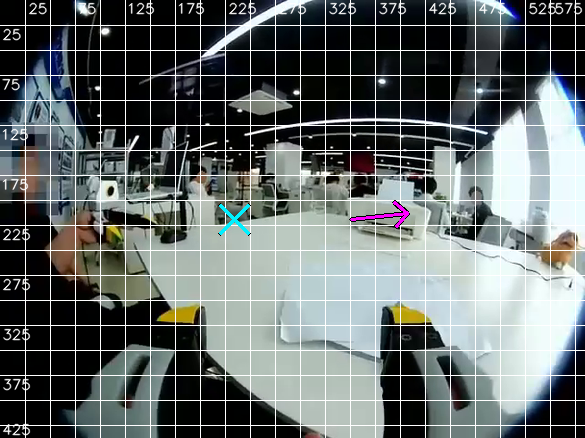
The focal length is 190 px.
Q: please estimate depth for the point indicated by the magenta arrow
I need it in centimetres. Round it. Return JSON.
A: {"value_cm": 78}
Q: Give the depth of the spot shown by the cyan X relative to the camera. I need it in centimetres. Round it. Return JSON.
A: {"value_cm": 276}
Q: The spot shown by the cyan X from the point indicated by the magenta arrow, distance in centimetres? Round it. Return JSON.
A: {"value_cm": 242}
